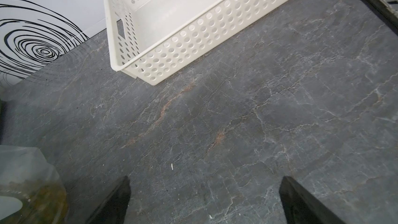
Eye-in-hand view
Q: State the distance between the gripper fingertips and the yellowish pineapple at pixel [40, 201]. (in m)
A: 0.321
